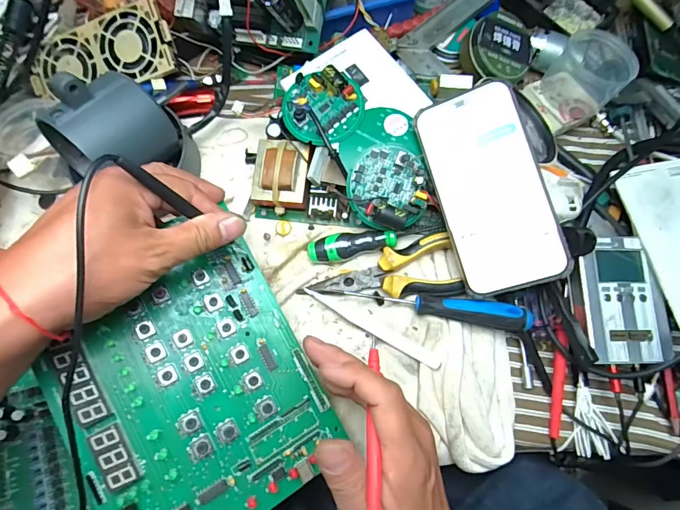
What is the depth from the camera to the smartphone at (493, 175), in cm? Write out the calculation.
Opposite edges: (458, 95), (526, 287)
True size across the view ~ 16.1 cm
Size in the image = sqrt((526 - 458)**2 + (287 - 95)**2) = 204 px
Focal length ~ 410 px
Distance = focal length * true size / size in the image = 410 * 16.1 / 204 = 32.4 cm
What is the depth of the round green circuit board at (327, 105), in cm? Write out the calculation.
Opposite edges: (281, 105), (364, 105)
True size across the view ~ 7.1 cm
Size in the image = 364 - 281 = 83 px
Distance = focal length * true size / size in the image = 410 * 7.1 / 83 = 35.1 cm
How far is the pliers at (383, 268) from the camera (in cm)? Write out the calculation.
Opposite edges: (307, 288), (452, 246)
True size across the view ~ 13.0 cm
Size in the image = sqrt((452 - 307)**2 + (288 - 246)**2) = 151 px
Distance = focal length * true size / size in the image = 410 * 13.0 / 151 = 35.3 cm
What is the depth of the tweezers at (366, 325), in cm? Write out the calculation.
Opposite edges: (304, 287), (440, 366)
True size across the view ~ 13.3 cm
Size in the image = sqrt((440 - 304)**2 + (366 - 287)**2) = 157 px
Distance = focal length * true size / size in the image = 410 * 13.3 / 157 = 34.7 cm
